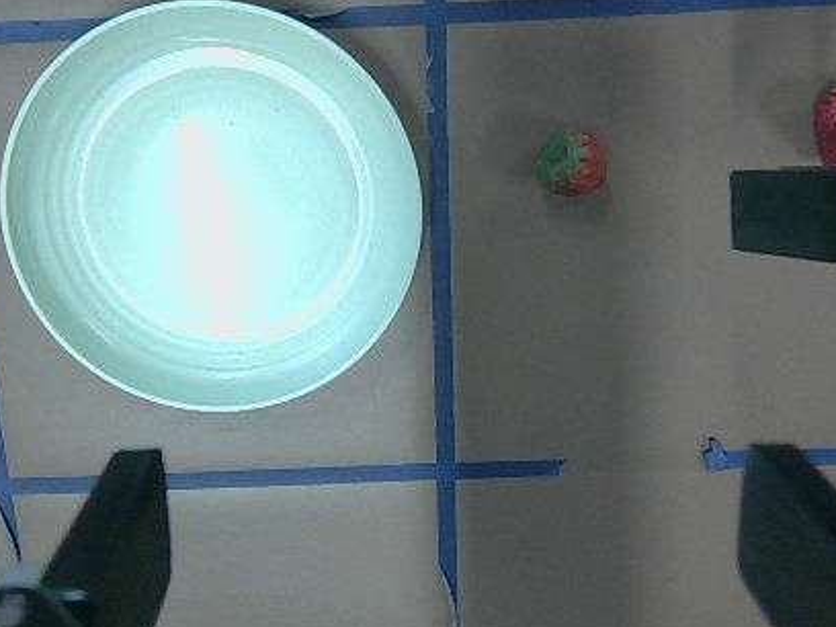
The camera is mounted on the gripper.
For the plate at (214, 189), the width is 19.7 centimetres.
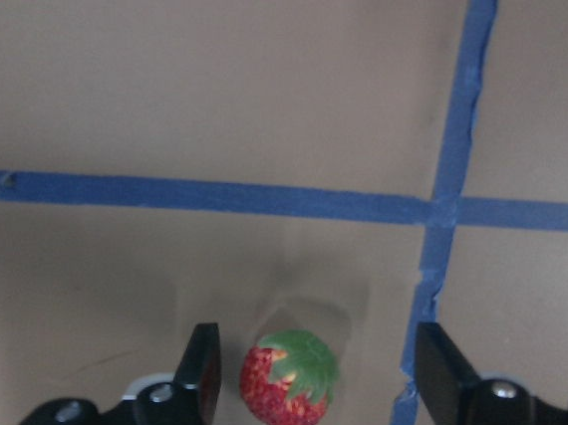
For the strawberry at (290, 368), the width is 3.1 centimetres.
